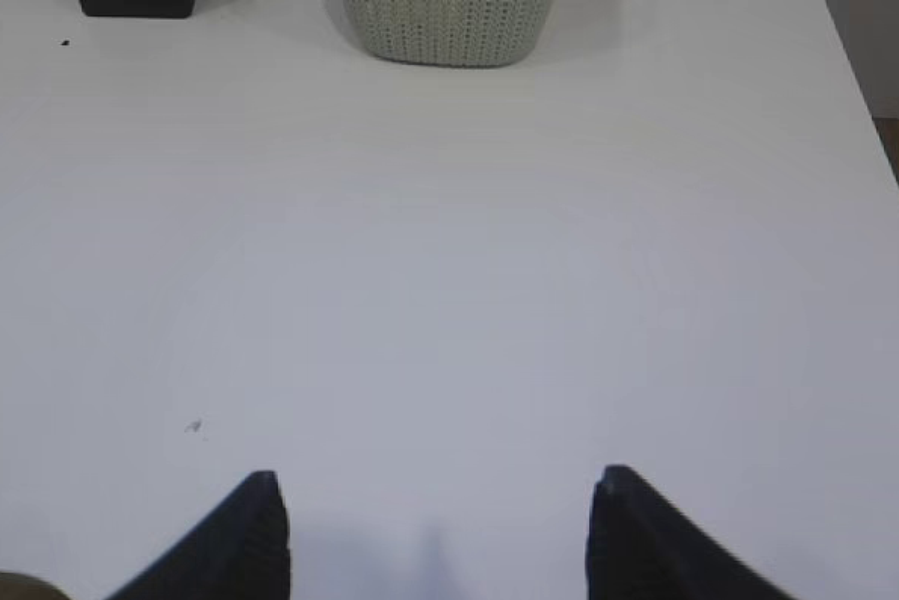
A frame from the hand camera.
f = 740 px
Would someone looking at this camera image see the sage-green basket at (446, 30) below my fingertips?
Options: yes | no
no

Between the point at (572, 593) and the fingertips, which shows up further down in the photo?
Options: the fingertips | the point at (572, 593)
the point at (572, 593)

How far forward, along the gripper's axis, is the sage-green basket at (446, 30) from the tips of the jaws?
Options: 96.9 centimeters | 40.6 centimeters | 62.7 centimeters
40.6 centimeters

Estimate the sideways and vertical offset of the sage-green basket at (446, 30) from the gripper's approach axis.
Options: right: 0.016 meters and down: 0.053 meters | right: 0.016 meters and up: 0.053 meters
right: 0.016 meters and up: 0.053 meters

